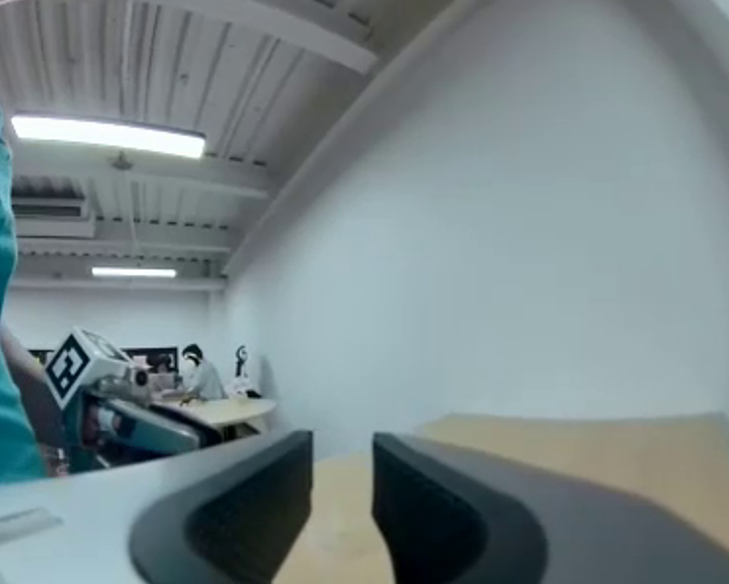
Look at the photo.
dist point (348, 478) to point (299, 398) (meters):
1.909
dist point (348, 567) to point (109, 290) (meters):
5.396
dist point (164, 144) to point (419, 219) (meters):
1.484
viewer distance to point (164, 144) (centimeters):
137.9
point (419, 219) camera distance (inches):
55.2
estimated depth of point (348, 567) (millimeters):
347
